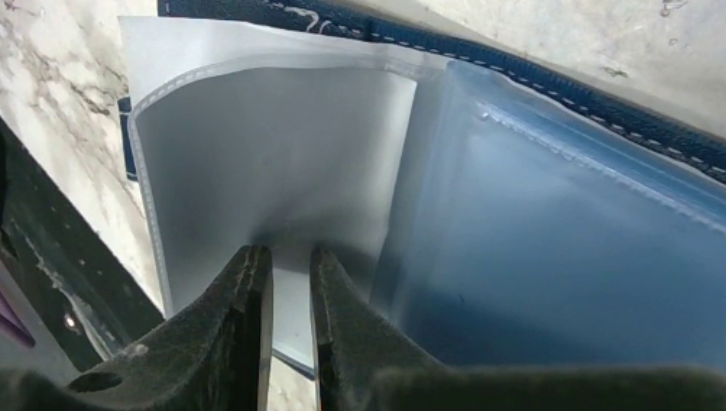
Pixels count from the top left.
Tell me the distance between the camera and the spot at pixel 352,238. approx. 14.3 cm
Of the spot at pixel 207,90 and the spot at pixel 725,55, which sits deeper in the scene? the spot at pixel 207,90
Depth ordering question: the spot at pixel 23,320 in front of the spot at pixel 248,151 relative to the camera? Reply YES or NO. NO
How far away from the viewer does the spot at pixel 433,235 sit? approx. 12.9 cm
What is the depth value of the spot at pixel 651,7? approx. 9.4 cm
